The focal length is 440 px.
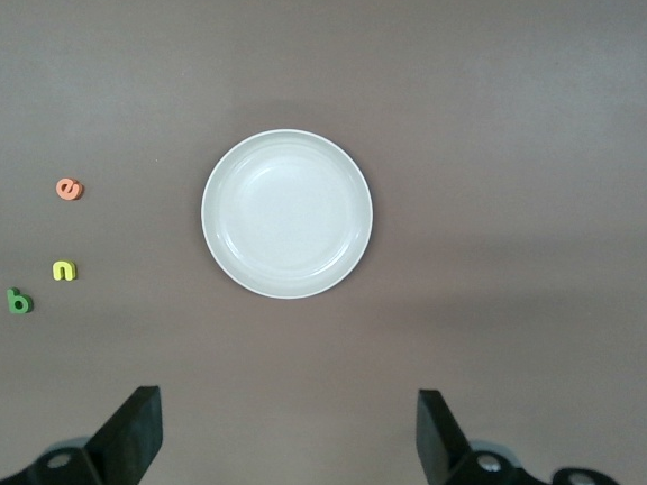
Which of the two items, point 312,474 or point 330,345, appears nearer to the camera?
point 330,345

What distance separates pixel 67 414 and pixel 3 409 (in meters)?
0.08

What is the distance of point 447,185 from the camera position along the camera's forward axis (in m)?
0.53

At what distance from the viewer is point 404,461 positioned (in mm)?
600

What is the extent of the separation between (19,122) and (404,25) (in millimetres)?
459

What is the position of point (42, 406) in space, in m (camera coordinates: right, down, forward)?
(-0.377, 0.220, 0.575)

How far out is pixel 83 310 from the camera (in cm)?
54.9

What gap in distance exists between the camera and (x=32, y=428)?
582 mm

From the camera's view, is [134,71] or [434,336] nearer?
[134,71]

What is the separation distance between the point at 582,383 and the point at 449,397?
0.589 ft

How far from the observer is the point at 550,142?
0.52m

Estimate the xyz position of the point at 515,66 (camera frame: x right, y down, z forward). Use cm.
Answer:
(22.1, -20.4, 49.9)

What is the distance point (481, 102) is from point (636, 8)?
199 millimetres

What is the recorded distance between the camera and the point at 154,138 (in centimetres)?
50.8

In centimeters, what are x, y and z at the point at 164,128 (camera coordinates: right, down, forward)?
(-18.6, -13.3, 50.5)

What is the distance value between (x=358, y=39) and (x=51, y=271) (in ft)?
1.53

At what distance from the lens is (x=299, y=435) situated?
23.22 inches

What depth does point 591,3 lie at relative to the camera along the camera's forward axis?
0.49 meters

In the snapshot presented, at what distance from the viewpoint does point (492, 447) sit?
0.60 meters

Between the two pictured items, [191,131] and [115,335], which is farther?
[115,335]

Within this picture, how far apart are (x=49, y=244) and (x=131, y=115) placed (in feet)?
0.63
